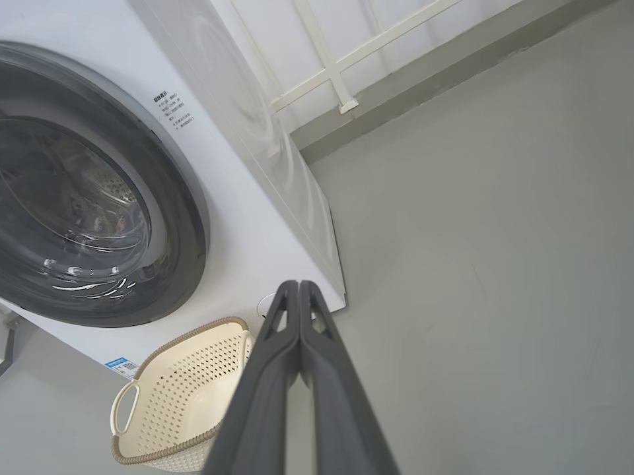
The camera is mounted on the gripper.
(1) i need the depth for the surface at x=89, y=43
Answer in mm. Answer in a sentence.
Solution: The z-distance from the camera to the surface at x=89, y=43 is 325 mm.
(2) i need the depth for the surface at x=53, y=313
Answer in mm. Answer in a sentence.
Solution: The z-distance from the camera to the surface at x=53, y=313 is 531 mm.
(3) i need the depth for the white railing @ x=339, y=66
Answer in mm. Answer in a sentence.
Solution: The z-distance from the camera to the white railing @ x=339, y=66 is 1072 mm.
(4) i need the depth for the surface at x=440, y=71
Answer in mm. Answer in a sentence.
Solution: The z-distance from the camera to the surface at x=440, y=71 is 1074 mm.
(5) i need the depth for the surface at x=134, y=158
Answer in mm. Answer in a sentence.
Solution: The z-distance from the camera to the surface at x=134, y=158 is 373 mm.
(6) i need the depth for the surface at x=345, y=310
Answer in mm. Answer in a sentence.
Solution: The z-distance from the camera to the surface at x=345, y=310 is 635 mm.
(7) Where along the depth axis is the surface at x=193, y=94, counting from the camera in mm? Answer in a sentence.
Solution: The distance between the lens and the surface at x=193, y=94 is 371 mm.
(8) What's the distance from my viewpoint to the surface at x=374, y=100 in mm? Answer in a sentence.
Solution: The estimated depth of the surface at x=374, y=100 from the camera is 1135 mm.
